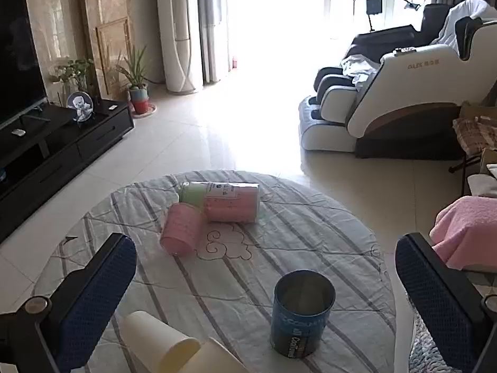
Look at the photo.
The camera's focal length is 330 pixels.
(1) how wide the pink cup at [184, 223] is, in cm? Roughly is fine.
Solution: Somewhere near 6 cm.
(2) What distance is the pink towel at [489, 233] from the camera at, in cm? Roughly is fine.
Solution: That's 70 cm.
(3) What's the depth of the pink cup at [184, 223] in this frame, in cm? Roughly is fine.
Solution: 48 cm, roughly.
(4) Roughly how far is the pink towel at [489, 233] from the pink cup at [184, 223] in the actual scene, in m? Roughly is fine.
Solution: Just about 0.77 m.
